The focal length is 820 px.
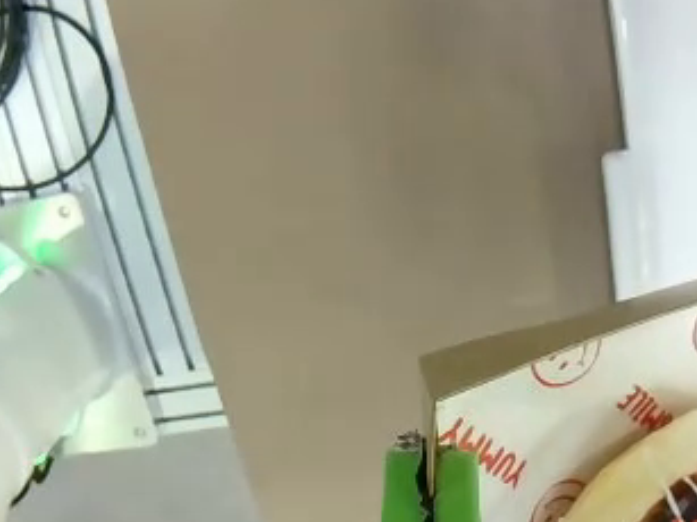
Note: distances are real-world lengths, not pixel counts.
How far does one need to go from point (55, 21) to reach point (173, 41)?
19.5 cm

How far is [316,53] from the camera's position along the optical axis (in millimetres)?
445

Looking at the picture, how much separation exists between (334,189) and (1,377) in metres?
0.270

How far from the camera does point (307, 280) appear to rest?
1.632ft

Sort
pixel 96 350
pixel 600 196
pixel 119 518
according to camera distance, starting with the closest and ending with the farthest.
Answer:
pixel 600 196
pixel 96 350
pixel 119 518

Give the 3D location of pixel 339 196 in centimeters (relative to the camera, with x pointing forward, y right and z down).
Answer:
(47.6, -0.5, -3.7)

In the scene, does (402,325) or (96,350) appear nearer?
(402,325)

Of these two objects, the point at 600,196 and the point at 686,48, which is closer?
the point at 686,48

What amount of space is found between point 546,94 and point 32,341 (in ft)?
1.323

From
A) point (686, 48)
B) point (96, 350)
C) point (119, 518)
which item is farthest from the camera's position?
point (119, 518)

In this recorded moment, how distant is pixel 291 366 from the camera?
521mm

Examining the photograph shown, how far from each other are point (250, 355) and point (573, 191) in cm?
22.4

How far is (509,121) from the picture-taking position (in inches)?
17.87

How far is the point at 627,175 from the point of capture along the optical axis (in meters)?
0.438

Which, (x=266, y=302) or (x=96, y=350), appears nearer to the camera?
(x=266, y=302)

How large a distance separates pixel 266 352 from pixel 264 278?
0.171ft

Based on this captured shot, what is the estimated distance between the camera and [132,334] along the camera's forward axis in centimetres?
68.1

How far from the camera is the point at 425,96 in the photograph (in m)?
0.451

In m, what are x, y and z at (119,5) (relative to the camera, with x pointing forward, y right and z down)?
(0.438, -0.130, -0.144)

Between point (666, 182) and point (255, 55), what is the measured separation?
9.72 inches

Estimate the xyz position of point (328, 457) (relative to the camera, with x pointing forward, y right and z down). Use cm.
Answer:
(54.7, -1.4, 13.3)

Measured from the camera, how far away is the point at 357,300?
1.645 ft

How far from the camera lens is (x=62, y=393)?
60.5 cm
